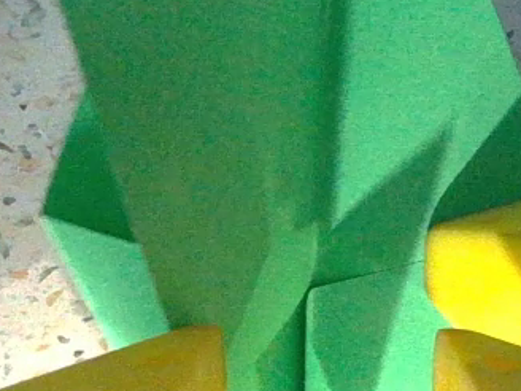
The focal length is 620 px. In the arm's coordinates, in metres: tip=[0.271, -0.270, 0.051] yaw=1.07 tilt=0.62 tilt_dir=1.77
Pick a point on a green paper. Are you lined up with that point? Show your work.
Green paper: at (374, 325)
Spot straight below the gripper: (269, 311)
Offset right in the image: about 0.024 m
Offset up in the image: about -0.008 m
Image right, in the arm's axes = (cos(yaw), sin(yaw)) = (cos(1.07), sin(1.07)) = (0.480, 0.877)
Image up, in the arm's axes = (-sin(yaw), cos(yaw)) = (-0.877, 0.480)
Move = offset right * image right + offset up * image up = 0.024 * (0.480, 0.877) + (-0.008) * (-0.877, 0.480) = (0.019, 0.017) m
New position = tip + move = (0.271, -0.270) + (0.019, 0.017) = (0.290, -0.253) m
Length of the move = sqrt(0.019^2 + 0.017^2) = 0.025 m
Lined up (within 0.02 m)? 0.025 >= 0.02, so no
